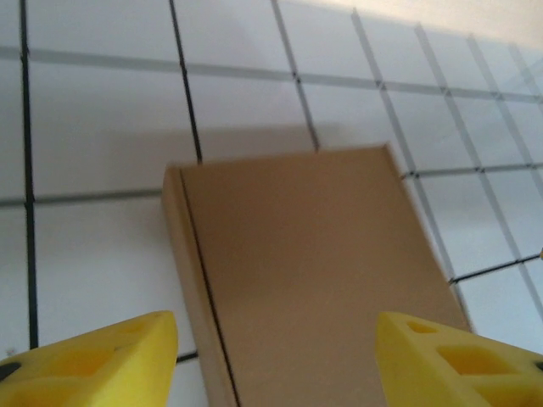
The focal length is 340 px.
Prompt: So how far away from us is the spot at (448, 285) in this picture in inches? No need to be exact. Answer in a sentence.
Response: The camera is 8 inches from the spot at (448, 285).

Prompt: Tell me how far into the scene the spot at (406, 175) sits, measured from the camera. Measure in inches. No need to be exact. Answer in a sentence.
Response: It's 12 inches away.

Prompt: camera-to-spot at (162, 75) minus camera-to-spot at (180, 185) in inches? No need to be exact. Tell me briefly.
Response: About 3 inches.

Prompt: Which lies at a shorter distance from the camera: the spot at (350, 84) or the spot at (38, 279)? Answer in a sentence.
Response: The spot at (38, 279) is closest.

Prompt: What depth would a depth sensor at the camera report for the spot at (36, 69) in inches? No need to be exact. Tell me briefly.
Response: Somewhere near 8 inches.

Prompt: What's the spatial distance between the spot at (448, 285) and the spot at (162, 75) in inches? No need to be exact. Answer in a sentence.
Response: It comes to 10 inches.

